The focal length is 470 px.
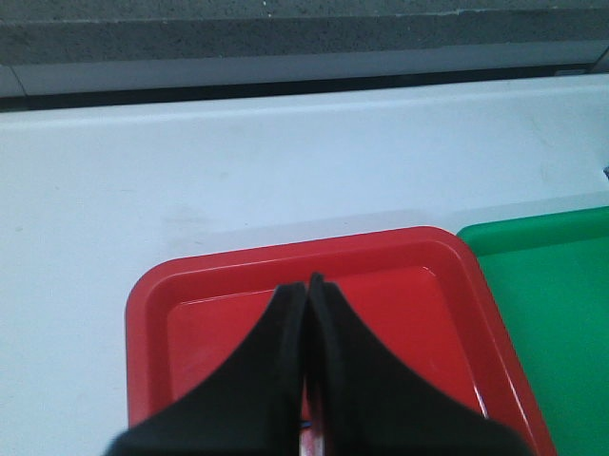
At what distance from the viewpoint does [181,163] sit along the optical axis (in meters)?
0.412

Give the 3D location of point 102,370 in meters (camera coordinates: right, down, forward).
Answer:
(-0.139, 0.111, 0.321)

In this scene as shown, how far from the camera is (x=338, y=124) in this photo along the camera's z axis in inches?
17.93

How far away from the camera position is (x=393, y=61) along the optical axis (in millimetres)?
451

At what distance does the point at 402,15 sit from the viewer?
0.395 meters

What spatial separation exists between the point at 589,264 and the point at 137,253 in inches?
14.95

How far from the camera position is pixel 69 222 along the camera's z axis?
0.372 metres

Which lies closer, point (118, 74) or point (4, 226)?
point (4, 226)

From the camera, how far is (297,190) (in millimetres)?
413

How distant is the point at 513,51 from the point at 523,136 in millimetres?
87

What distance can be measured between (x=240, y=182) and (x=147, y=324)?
0.147m

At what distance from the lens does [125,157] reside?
40.8 cm

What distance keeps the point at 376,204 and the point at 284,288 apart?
30.7 centimetres

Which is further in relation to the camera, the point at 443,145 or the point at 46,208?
the point at 443,145

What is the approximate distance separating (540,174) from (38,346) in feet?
1.472

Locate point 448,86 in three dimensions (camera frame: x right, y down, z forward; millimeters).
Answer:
(152, -127, 497)

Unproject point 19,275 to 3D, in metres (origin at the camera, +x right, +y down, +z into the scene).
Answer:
(-0.210, 0.050, 0.347)

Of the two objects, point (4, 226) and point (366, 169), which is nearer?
point (4, 226)

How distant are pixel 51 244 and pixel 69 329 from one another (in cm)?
7.0

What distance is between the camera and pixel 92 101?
0.433 metres

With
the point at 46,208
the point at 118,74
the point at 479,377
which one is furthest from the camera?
the point at 118,74

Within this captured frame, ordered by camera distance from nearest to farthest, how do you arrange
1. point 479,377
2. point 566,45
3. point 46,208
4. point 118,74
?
point 479,377 → point 46,208 → point 118,74 → point 566,45

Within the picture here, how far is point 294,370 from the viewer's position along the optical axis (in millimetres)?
82
